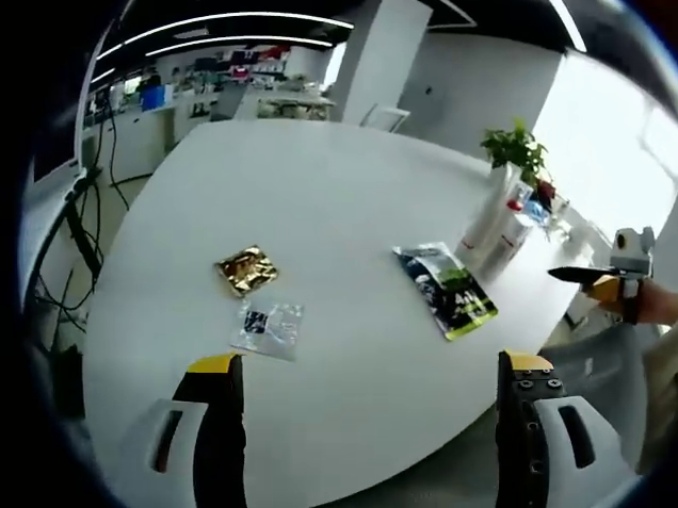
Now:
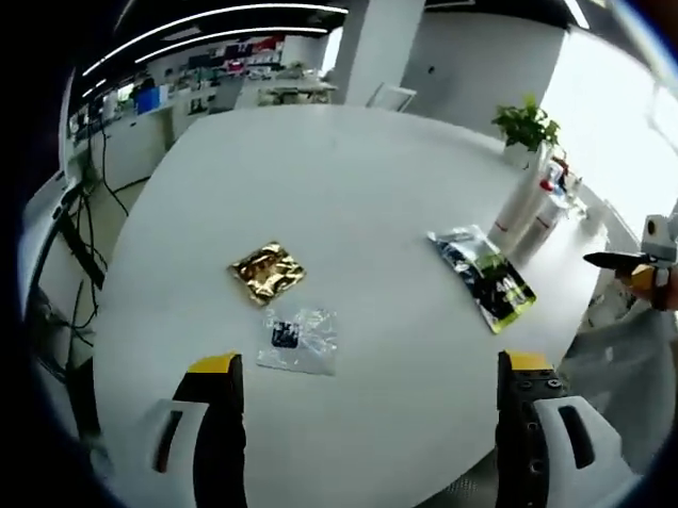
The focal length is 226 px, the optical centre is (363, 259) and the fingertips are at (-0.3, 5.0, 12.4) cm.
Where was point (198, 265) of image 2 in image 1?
[188, 261]
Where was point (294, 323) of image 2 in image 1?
[264, 314]
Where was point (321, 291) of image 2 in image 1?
[293, 290]
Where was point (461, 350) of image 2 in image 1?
[412, 353]
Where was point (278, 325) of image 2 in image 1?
[251, 314]
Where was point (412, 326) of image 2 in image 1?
[367, 327]
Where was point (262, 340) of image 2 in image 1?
[236, 325]
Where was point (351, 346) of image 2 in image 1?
[314, 340]
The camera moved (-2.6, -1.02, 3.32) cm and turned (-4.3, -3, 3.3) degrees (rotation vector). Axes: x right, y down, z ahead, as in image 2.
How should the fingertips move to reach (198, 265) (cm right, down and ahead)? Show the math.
Same point in image 1: (188, 261)
Lens distortion: too large to triangulate
Depth by eye ≈ 19.7 cm
Right of the camera ≈ -17.8 cm
Down from the camera ≈ 0.7 cm
Offset = (right, down, depth) - fingertips = (-17.8, 0.7, 19.7) - (-0.3, 5.0, 12.4) = (-17.5, -4.3, 7.3) cm
Between the fingers? no
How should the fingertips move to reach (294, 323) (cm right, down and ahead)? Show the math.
Same point in image 1: (264, 314)
Lens distortion: too large to triangulate
Depth by eye ≈ 18.3 cm
Right of the camera ≈ -5.9 cm
Down from the camera ≈ 5.6 cm
Offset = (right, down, depth) - fingertips = (-5.9, 5.6, 18.3) - (-0.3, 5.0, 12.4) = (-5.6, 0.6, 5.9) cm
Between the fingers? no
